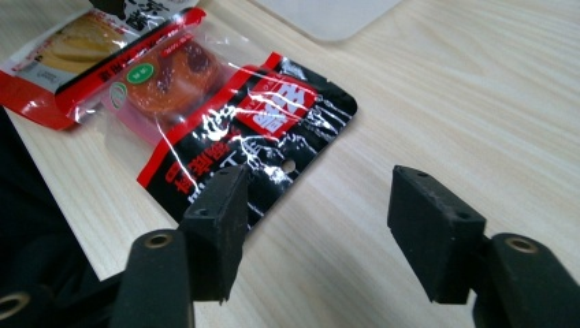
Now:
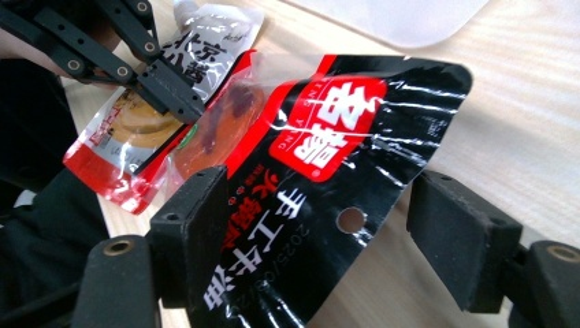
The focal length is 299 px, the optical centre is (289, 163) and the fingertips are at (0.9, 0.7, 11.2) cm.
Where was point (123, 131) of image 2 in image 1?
[54, 58]
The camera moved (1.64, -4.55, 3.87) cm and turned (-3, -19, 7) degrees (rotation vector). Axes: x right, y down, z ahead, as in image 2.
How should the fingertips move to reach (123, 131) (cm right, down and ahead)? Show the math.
In image 1: (54, 58)
Lens distortion: small
Without the rotation = (54, 58) rotated by (3, 19, -7) degrees = (173, 80)
Disparity in y = 80 - 131 = -51 px
Pixels from centre = 80 - 163 = -83 px
Depth = (focal length * move down - pixels from centre * move ahead) / disparity = (299 * (-4.55) - (-83) * 3.87) / (-51) = (-1360.45 - (-321.21)) / (-51) = -1039.24 / (-51) = 20.4 cm
Right of the camera = (x - centre x) * depth / focal length = (123 - 289) * 20.4 / 299 = -11.3 cm
Down from the camera = (y - centre y) * depth / focal length = (131 - 163) * 20.4 / 299 = -2.2 cm
Offset = (right, down, depth) - fingertips = (-11.3, -2.2, 20.4) - (0.9, 0.7, 11.2) = (-12.2, -2.9, 9.2) cm
Between the fingers? no
